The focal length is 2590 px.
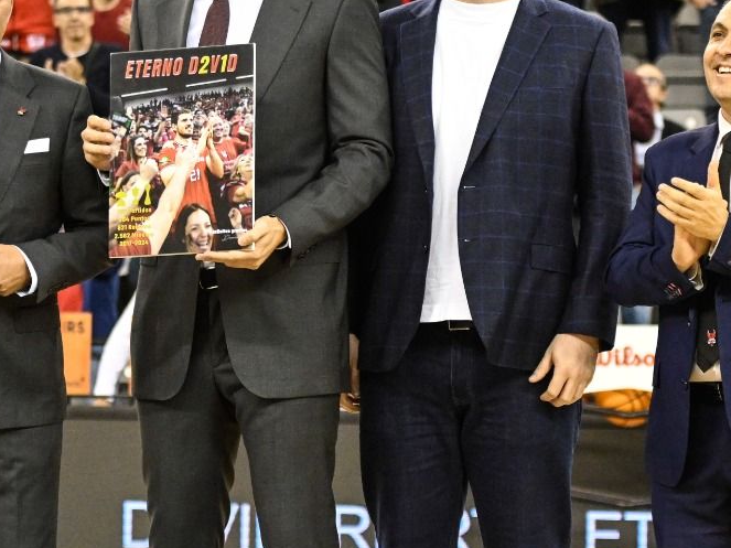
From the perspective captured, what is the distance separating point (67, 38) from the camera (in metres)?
13.8

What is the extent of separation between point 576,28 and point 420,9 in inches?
15.2

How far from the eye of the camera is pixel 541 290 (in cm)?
617

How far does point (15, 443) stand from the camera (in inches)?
246

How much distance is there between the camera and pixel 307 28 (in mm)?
6178

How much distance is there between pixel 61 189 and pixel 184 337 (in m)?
0.55

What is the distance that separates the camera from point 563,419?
6.22 m

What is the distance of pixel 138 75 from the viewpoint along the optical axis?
6.06m

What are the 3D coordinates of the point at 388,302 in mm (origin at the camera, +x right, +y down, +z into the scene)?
(55, 69, 6205)

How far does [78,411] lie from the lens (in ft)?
37.8

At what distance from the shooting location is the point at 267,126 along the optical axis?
6.14 meters

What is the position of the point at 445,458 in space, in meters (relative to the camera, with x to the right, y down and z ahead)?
(0.19, 0.44, 6.21)

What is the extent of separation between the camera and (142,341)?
20.3 feet

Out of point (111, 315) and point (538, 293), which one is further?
point (111, 315)

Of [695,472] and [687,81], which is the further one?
[687,81]

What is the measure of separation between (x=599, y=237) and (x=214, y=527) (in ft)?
3.80

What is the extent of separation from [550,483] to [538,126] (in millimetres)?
853

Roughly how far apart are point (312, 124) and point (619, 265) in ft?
2.64

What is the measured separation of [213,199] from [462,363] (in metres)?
0.75

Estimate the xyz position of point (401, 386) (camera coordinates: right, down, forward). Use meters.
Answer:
(0.09, 0.27, 6.21)

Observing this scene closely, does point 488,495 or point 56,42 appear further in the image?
point 56,42
